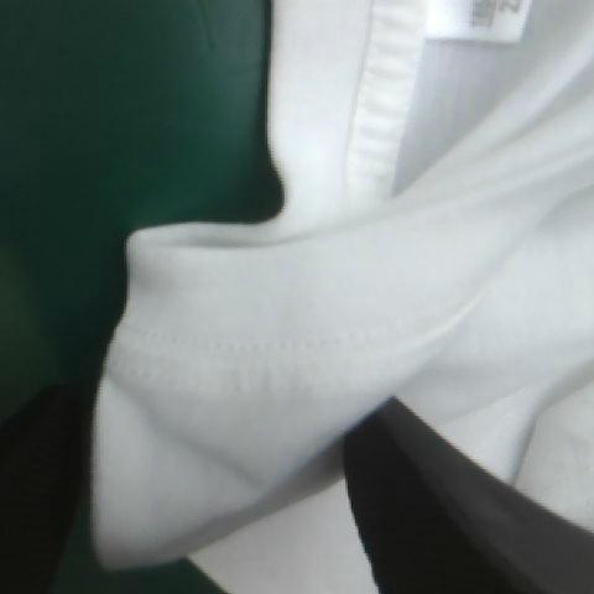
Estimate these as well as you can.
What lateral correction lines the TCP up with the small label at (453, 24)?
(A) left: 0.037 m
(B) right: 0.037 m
B
